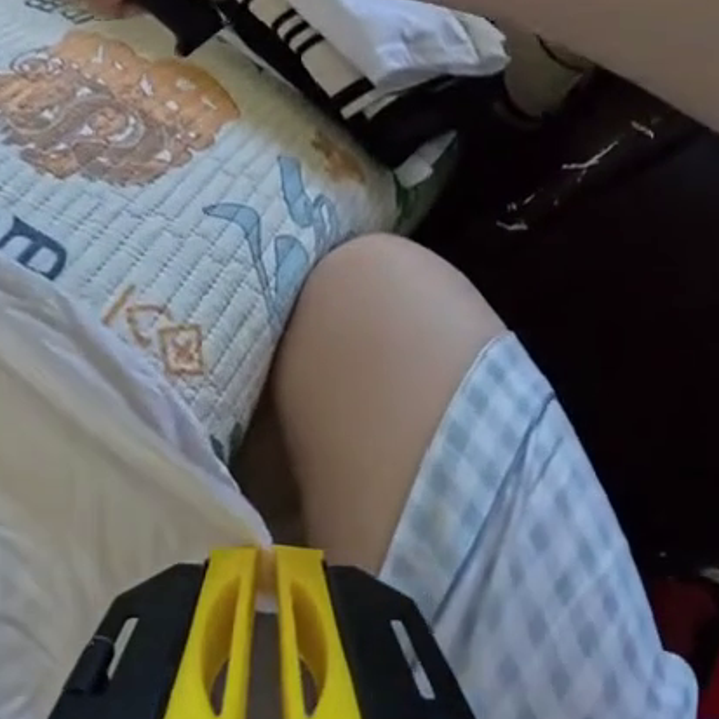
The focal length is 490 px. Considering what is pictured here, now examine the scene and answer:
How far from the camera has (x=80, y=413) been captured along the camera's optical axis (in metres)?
0.192

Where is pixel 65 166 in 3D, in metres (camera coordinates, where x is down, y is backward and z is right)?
(-0.125, -0.252, -0.159)

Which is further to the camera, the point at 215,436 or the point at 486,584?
the point at 215,436

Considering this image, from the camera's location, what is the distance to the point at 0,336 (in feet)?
0.605

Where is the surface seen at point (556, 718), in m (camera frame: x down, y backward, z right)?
(0.124, -0.142, 0.081)

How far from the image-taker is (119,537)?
19.3 cm

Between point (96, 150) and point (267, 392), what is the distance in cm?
18.5

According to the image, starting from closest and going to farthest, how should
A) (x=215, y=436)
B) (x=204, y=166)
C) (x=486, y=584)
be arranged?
(x=486, y=584)
(x=215, y=436)
(x=204, y=166)

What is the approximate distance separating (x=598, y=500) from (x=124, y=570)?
223 mm

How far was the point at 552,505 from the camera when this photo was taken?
195 mm

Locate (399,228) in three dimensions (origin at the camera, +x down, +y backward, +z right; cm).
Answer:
(-12.6, -48.1, 4.0)

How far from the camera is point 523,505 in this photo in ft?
0.628

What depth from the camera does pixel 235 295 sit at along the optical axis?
0.904ft

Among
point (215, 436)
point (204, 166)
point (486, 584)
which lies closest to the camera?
point (486, 584)

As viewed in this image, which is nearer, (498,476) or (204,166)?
(498,476)

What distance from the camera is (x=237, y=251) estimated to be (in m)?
0.289

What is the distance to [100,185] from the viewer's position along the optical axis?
258 mm

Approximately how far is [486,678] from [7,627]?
19.2 centimetres

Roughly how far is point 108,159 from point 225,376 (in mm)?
157

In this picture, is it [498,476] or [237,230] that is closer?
[498,476]

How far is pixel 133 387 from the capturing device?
0.697 feet

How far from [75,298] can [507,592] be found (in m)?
0.231
